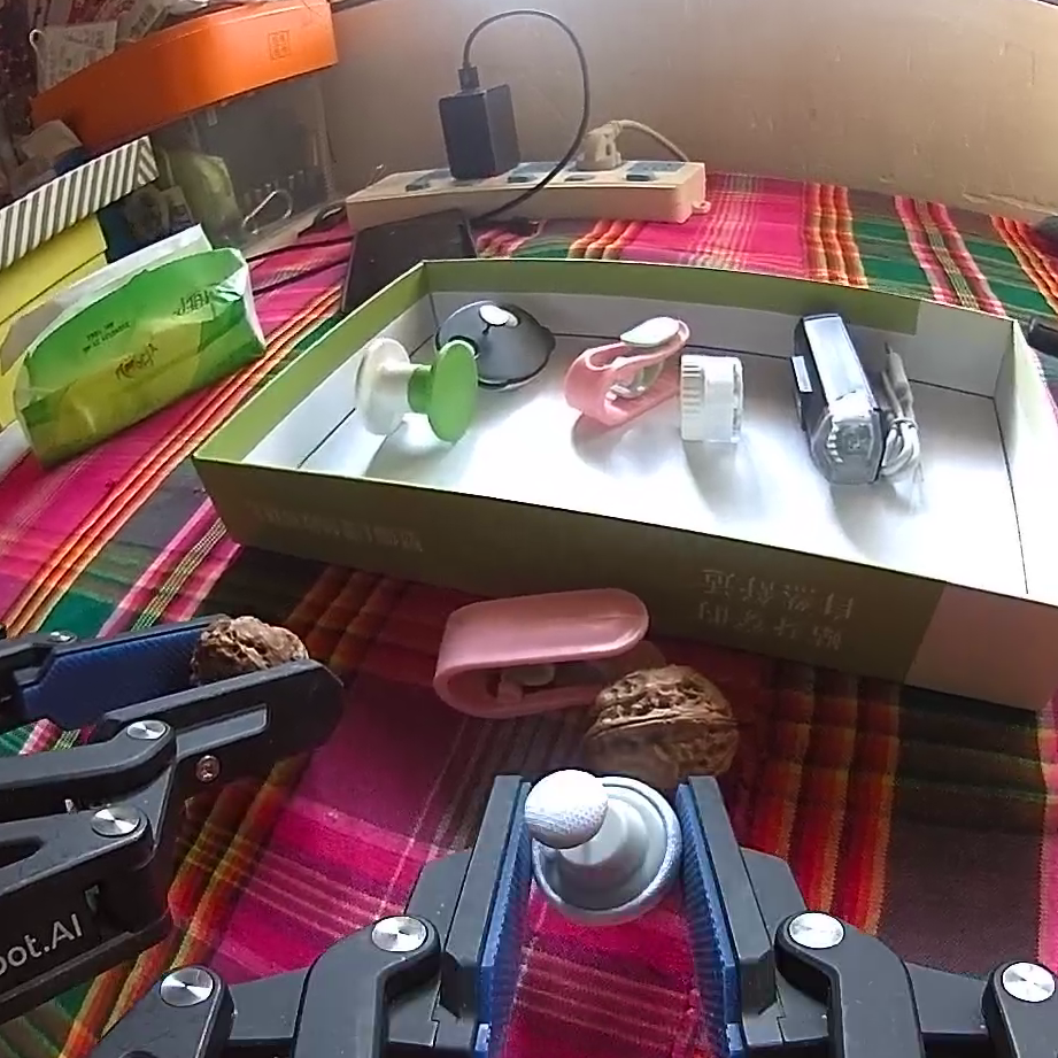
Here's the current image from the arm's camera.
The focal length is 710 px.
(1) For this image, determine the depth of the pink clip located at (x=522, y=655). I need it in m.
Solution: From where the picture was taken, the pink clip located at (x=522, y=655) is about 0.143 m away.
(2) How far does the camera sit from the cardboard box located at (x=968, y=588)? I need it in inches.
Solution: The depth of the cardboard box located at (x=968, y=588) is 5.0 in.
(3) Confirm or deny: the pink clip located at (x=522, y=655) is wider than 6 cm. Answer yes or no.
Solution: no
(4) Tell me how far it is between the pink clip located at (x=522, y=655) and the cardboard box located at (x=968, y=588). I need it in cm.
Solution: A string stretched from the pink clip located at (x=522, y=655) to the cardboard box located at (x=968, y=588) would measure 9.2 cm.
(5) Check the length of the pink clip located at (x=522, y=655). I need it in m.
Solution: Lengthwise, the pink clip located at (x=522, y=655) comes in at around 0.044 m.
